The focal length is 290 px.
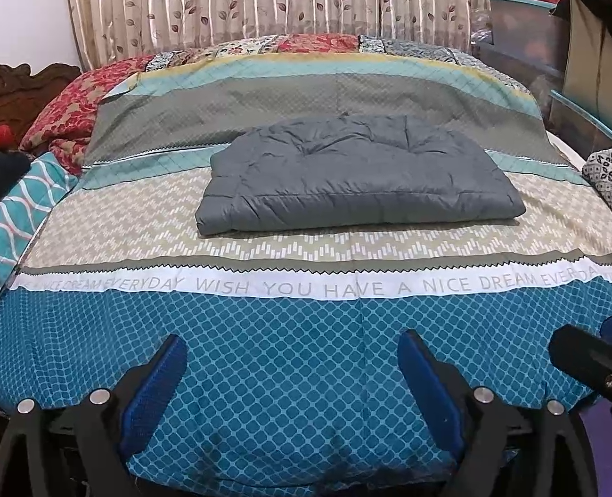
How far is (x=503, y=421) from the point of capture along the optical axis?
0.181ft

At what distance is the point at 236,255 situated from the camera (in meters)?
0.377

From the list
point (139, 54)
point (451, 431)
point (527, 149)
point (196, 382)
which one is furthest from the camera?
point (139, 54)

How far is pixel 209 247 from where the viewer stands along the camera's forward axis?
0.383 meters

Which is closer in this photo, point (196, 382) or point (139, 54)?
point (196, 382)

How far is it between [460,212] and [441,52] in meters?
0.664

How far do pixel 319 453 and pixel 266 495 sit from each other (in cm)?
9.8

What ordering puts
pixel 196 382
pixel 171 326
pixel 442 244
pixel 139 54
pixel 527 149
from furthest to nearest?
pixel 139 54
pixel 527 149
pixel 442 244
pixel 171 326
pixel 196 382

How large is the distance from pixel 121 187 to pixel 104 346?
17.76 inches

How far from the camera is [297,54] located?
0.697 meters

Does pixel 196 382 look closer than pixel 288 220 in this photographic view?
Yes

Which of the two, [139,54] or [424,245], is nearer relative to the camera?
[424,245]

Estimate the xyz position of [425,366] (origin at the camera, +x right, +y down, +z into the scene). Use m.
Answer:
(0.042, 0.040, 0.089)

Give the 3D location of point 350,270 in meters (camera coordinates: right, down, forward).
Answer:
(0.055, 0.026, 0.352)

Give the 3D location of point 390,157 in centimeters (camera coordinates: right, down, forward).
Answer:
(12.7, -13.7, 40.8)

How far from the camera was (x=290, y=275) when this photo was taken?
1.141 ft

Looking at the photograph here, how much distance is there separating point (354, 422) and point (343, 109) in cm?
65.0

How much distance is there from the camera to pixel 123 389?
6.9 cm

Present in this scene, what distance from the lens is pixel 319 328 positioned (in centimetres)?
29.2

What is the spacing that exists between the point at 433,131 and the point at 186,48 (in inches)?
48.99

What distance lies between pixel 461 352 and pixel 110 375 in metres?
0.369

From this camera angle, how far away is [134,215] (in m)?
0.481

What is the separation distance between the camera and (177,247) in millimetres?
389
